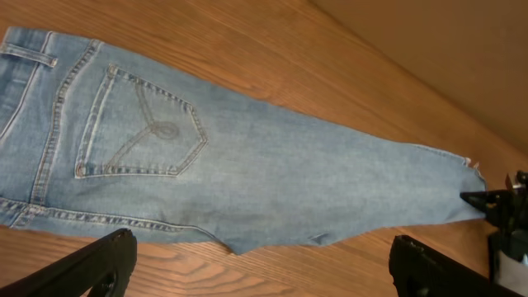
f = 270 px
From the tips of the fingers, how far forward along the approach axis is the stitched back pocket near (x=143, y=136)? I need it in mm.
Still 266 mm.
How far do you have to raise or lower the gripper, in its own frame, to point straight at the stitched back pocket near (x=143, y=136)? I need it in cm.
Shift 7.4 cm down.
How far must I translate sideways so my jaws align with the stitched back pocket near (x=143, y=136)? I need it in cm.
About 16.6 cm left, I think.
